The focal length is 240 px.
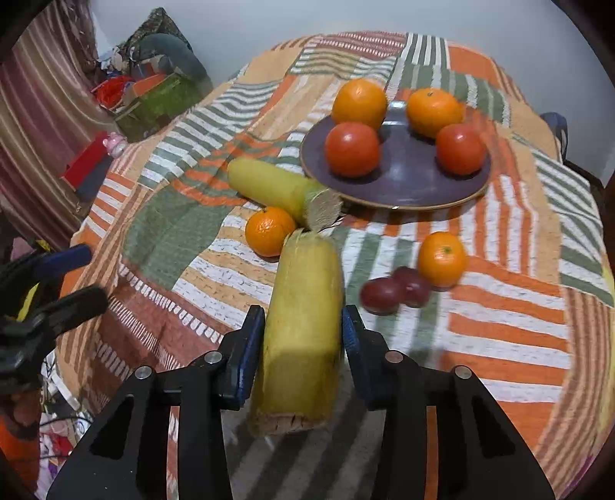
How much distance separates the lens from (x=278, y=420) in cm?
7.7

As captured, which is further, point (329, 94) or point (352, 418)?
point (329, 94)

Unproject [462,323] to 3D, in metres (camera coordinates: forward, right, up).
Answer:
(0.112, 0.095, -0.040)

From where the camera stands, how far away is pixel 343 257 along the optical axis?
159mm

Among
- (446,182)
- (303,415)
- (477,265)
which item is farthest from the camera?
(446,182)

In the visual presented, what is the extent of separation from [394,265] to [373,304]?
38mm

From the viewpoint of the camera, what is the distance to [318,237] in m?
0.140

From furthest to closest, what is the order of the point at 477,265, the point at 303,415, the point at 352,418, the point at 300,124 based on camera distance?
the point at 300,124
the point at 477,265
the point at 352,418
the point at 303,415

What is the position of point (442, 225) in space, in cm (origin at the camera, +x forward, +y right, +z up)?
(15.1, 10.4, 2.2)

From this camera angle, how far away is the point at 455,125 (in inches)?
5.99

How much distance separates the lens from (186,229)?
21.8 centimetres

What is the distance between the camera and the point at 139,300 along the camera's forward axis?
176 millimetres

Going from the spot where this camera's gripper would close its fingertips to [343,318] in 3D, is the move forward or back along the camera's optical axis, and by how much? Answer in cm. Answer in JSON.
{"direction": "back", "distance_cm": 2.1}

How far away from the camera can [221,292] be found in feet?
0.533

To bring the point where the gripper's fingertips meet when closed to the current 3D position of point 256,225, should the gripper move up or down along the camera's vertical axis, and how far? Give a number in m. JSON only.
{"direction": "up", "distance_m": 0.057}

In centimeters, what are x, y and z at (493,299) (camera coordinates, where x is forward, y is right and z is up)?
(11.8, 12.8, -2.9)

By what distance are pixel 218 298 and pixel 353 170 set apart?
0.144 meters

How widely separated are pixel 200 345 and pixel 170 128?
346 mm

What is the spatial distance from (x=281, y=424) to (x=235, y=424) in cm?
4.6

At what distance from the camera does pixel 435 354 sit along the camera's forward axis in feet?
0.350

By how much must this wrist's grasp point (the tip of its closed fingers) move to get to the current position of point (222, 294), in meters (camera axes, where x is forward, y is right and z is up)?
(0.032, -0.057, 0.009)

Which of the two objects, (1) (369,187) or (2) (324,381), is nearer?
(2) (324,381)

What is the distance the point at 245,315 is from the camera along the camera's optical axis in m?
0.148

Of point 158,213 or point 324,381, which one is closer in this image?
point 324,381

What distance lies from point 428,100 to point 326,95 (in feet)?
0.590

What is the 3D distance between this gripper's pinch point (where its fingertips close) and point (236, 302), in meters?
0.051

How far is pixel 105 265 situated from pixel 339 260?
26.8cm
